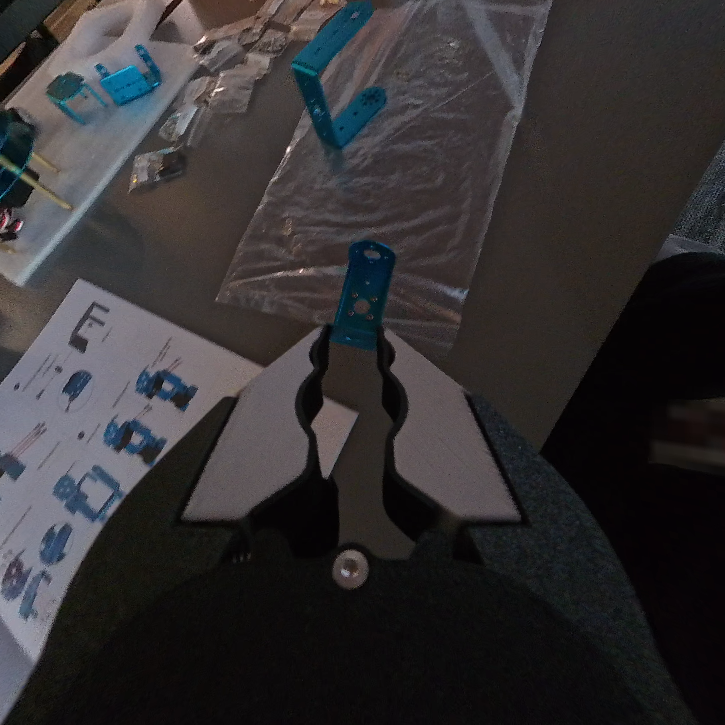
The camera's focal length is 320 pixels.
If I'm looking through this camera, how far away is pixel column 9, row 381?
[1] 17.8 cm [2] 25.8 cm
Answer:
2
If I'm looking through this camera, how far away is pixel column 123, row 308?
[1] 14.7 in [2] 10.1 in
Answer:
2
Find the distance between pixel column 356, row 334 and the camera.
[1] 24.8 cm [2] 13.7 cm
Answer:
2
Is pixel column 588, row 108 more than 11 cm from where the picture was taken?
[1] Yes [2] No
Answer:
1
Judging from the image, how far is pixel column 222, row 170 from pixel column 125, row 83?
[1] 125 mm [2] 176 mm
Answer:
2
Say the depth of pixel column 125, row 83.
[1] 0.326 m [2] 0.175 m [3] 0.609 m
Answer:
1
